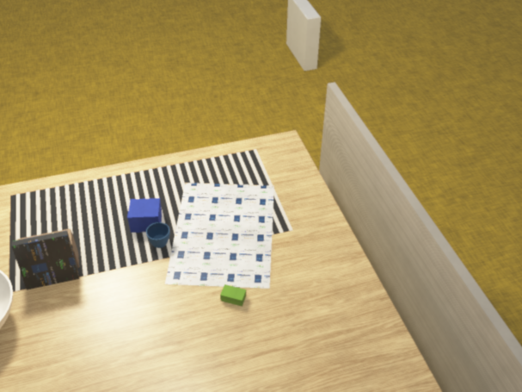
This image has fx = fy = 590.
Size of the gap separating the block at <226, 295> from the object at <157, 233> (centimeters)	16.7
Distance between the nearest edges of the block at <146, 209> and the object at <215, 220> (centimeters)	3.3
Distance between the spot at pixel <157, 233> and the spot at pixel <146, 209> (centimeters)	5.5
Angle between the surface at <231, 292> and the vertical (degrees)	89
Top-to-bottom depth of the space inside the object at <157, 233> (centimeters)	3.1
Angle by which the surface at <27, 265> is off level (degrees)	78
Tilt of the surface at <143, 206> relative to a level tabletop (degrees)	0
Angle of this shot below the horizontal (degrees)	44
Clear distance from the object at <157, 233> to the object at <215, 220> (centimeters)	1.2
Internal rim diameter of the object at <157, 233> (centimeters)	4.6
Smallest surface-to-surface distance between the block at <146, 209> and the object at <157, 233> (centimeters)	0.6
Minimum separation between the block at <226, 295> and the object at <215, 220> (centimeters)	0.9
